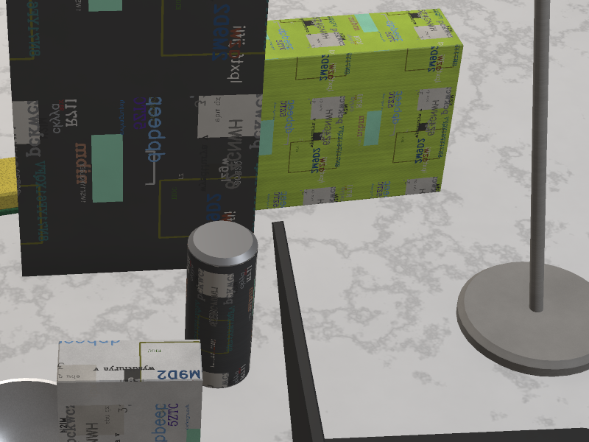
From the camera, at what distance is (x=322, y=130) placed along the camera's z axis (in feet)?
4.351

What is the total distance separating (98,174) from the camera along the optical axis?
1214 mm

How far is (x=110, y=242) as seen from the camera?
1.260 m

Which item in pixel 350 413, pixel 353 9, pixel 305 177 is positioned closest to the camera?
pixel 350 413

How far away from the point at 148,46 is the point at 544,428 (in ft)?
1.413

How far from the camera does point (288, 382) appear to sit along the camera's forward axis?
3.489 feet

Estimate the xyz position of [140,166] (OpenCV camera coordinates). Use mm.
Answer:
(-126, -44, 1216)

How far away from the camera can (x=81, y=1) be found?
1.114 m

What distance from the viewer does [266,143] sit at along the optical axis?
1320 millimetres

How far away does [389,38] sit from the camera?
51.44 inches

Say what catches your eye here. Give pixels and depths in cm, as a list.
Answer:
- can (221, 300): 111.5 cm

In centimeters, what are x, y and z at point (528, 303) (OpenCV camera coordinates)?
(19.9, 7.0, 125.8)

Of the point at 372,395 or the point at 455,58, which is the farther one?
the point at 455,58

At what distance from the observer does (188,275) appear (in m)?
1.121

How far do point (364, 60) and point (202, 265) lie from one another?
11.34 inches

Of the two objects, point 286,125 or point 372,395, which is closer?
point 372,395

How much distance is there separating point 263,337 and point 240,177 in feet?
0.444

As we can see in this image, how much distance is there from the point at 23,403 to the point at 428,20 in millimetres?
506
